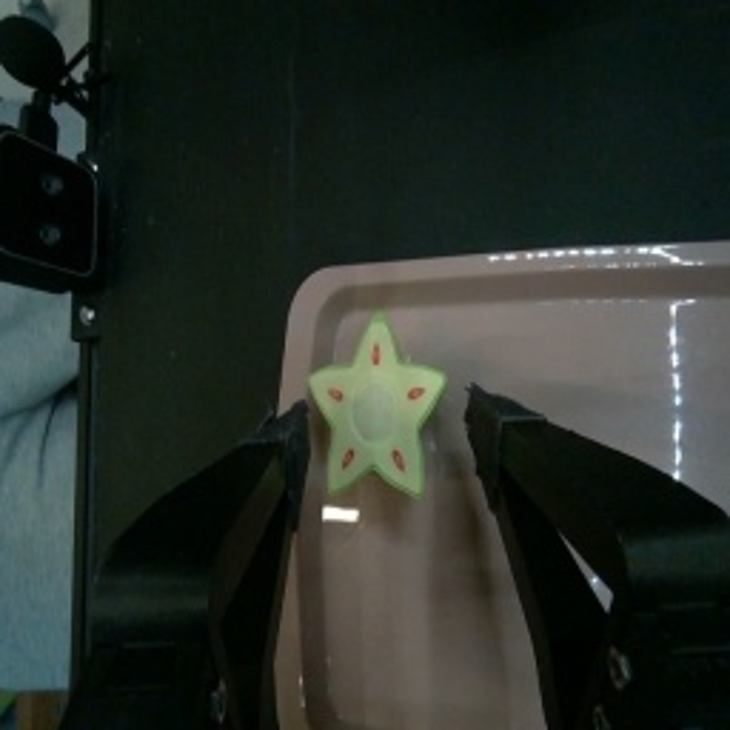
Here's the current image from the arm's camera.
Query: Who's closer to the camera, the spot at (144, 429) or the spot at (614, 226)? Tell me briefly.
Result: The nearer one is the spot at (614, 226).
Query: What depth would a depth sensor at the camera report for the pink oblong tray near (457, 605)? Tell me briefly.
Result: Roughly 16.6 centimetres from the viewpoint.
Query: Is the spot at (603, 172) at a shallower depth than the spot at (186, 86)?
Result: yep
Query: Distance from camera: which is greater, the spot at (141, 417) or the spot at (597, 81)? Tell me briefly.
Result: Looks like the spot at (141, 417).
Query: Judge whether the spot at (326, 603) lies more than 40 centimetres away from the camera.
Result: nope
